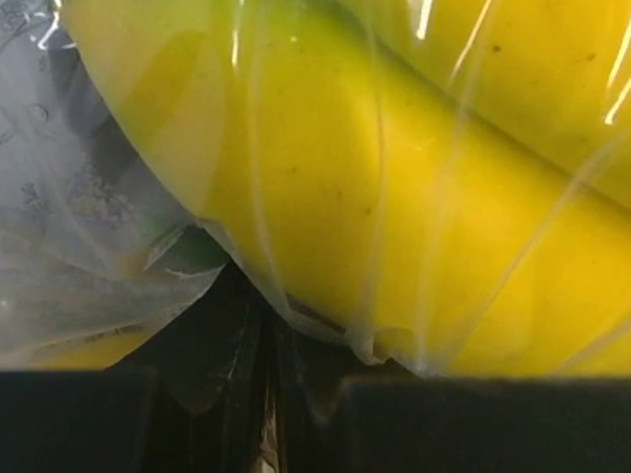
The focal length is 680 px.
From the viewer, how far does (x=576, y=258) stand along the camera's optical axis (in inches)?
4.28

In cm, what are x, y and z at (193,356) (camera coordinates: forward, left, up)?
(8.5, 1.5, -1.5)

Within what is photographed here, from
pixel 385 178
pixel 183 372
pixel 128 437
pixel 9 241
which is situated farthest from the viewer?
pixel 9 241

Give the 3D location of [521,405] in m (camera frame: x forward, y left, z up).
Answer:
(0.034, -0.010, -0.008)

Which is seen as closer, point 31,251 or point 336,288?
point 336,288

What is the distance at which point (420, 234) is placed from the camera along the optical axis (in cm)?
10.4

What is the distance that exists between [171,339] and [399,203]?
39mm

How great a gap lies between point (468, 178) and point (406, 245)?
0.55 inches

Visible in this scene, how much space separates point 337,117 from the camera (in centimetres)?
10.3

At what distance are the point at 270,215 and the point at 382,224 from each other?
0.018m

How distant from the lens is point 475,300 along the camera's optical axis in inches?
4.23

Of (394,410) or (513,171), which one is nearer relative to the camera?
(394,410)

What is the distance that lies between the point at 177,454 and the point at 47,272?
13.4 centimetres

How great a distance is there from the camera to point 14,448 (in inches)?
1.23

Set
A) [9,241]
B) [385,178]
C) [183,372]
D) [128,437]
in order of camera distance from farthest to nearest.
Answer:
[9,241] > [385,178] > [183,372] > [128,437]

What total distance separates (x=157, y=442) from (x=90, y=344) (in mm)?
147

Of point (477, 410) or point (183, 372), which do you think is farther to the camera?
point (183, 372)

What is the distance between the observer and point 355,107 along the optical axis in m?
0.103

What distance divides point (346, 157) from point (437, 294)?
0.084 ft

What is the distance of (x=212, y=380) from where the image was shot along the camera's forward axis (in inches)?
2.98

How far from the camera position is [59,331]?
172 millimetres

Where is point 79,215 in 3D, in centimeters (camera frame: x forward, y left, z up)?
(16.2, 5.8, 0.5)

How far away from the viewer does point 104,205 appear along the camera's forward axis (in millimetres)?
163
